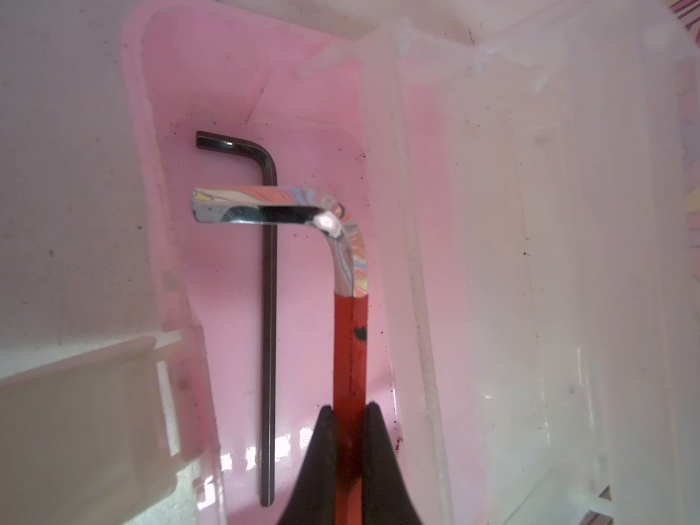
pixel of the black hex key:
<269, 318>
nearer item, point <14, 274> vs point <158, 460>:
point <158, 460>
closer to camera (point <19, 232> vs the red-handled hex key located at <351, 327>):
the red-handled hex key located at <351, 327>
